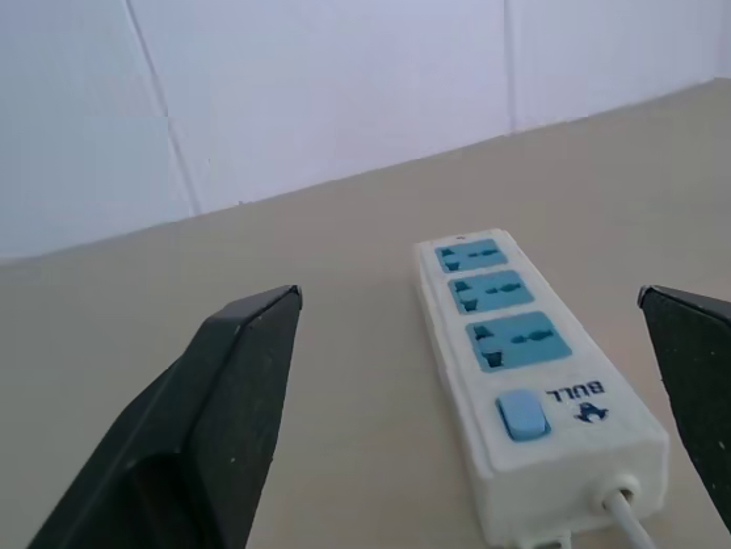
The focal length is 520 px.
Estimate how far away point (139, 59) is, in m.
0.431
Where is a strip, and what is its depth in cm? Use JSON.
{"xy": [525, 368], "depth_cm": 18.1}
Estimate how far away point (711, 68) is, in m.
0.790
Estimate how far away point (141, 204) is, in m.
0.477
